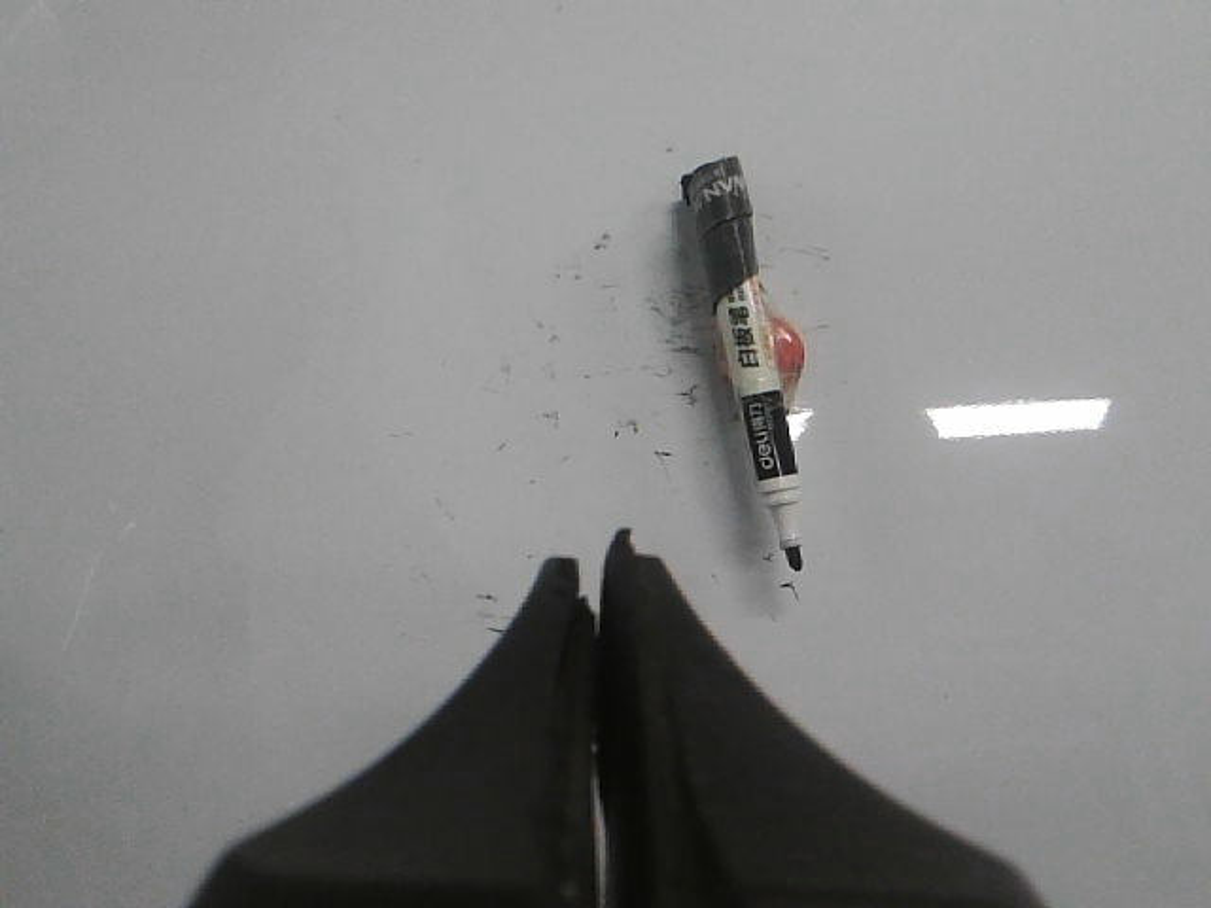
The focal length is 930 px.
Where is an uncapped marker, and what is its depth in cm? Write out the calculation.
Position in the image: (755, 386)
Edge pixels: (729, 372), (777, 360)
Apparent span = sqrt((777 - 729)^2 + (372 - 360)^2) = 49 px
True span: about 1.6 cm
Distance = focal length * true span / apparent span = 930 * 1.6 / 49 = 30.4 cm
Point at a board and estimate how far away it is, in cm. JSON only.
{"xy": [284, 286], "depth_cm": 35.1}
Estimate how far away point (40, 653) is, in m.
0.345
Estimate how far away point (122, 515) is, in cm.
34.8
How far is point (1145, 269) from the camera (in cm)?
31.6
